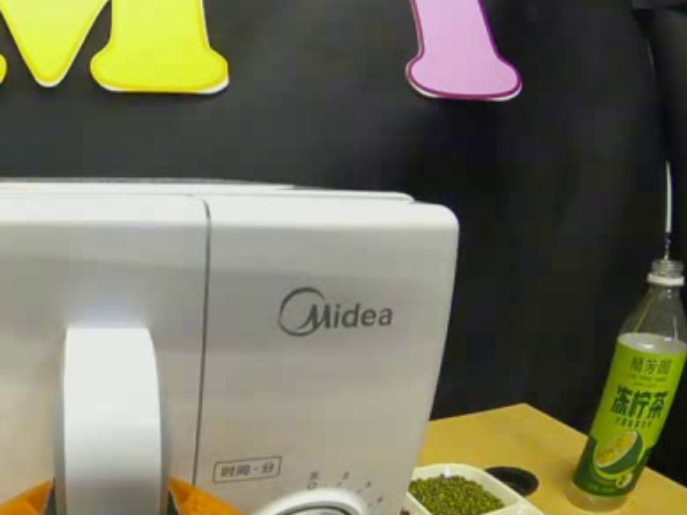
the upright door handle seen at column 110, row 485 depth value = 10cm
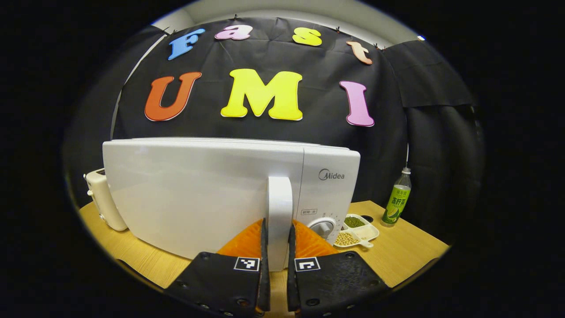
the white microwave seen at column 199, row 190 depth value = 13cm
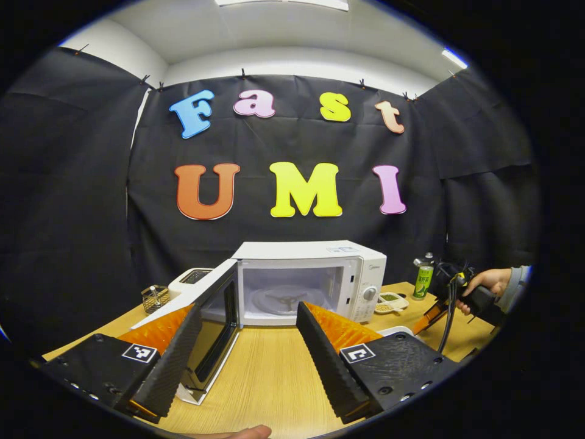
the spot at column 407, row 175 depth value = 93cm
